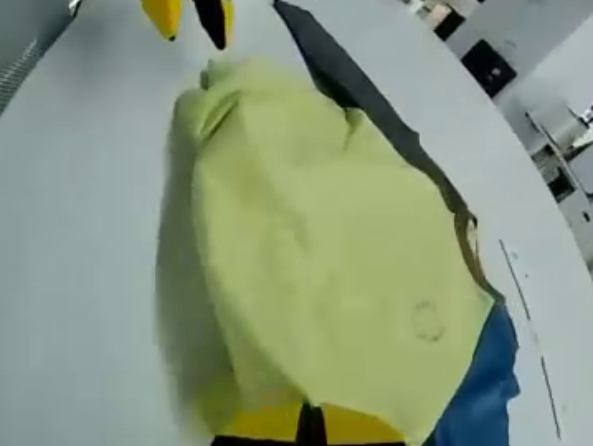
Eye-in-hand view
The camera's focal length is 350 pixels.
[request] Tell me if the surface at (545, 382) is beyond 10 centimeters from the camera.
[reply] Yes
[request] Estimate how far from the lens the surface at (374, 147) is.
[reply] About 33.4 centimeters
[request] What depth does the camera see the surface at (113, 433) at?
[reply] About 11.9 centimeters
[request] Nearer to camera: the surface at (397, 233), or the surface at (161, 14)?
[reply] The surface at (161, 14)
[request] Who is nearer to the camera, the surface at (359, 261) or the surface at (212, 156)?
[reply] The surface at (212, 156)
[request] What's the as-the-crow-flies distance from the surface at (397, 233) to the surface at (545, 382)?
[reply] About 28.1 centimeters
